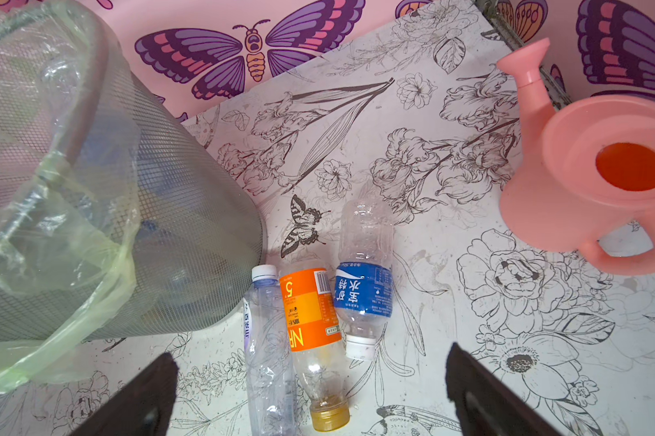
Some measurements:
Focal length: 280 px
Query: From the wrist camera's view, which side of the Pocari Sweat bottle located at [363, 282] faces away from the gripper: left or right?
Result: right
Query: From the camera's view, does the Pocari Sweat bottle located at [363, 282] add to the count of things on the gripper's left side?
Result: no
